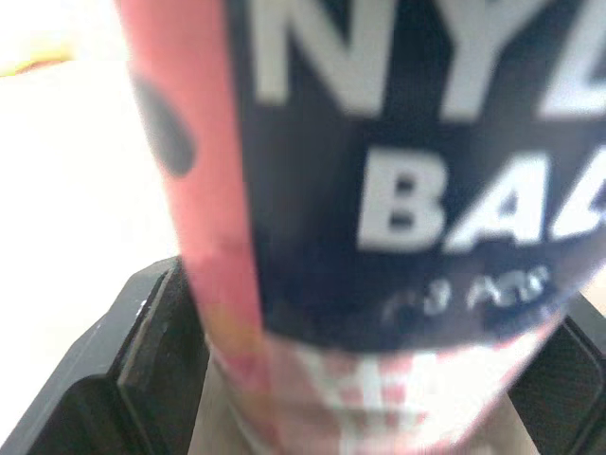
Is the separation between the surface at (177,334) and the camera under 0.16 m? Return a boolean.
True
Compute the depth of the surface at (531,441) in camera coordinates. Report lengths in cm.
Approximately 7.5 cm.
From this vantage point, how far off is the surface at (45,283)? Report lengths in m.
Approximately 0.114 m.
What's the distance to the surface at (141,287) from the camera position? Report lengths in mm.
Close to 68 mm.
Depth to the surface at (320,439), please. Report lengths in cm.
Looks like 6.4 cm.
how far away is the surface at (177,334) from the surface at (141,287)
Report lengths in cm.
1.1 cm
